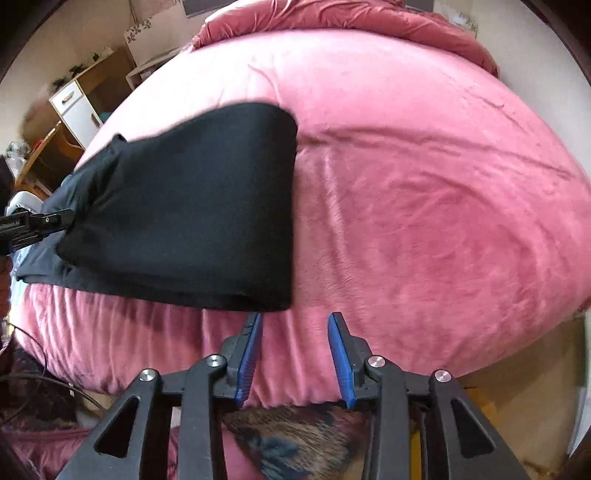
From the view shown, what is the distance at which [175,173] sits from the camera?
0.148m

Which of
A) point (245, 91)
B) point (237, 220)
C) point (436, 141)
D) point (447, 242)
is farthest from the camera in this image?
point (245, 91)

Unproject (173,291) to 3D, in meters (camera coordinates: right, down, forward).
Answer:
(-0.074, 0.022, 0.124)

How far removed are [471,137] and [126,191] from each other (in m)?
0.431

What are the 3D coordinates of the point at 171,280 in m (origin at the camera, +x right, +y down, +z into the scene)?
(-0.074, 0.014, 0.123)

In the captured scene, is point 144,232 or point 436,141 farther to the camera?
point 436,141

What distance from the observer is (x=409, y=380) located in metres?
0.067

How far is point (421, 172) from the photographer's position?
7.50 inches

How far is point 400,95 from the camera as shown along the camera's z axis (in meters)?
0.266

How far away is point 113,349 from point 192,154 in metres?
0.196

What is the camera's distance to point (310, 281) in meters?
0.156

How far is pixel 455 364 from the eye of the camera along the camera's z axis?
0.424 ft

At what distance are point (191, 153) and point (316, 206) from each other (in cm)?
10.8

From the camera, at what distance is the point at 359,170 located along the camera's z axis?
19.4 centimetres

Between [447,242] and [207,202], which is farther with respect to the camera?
[447,242]

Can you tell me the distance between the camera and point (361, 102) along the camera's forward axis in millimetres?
252

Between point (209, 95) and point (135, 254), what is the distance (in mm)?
327

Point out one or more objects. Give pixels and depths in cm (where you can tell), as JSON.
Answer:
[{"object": "crumpled pink quilt", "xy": [351, 18]}, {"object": "pants", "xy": [199, 206], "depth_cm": 13.5}]
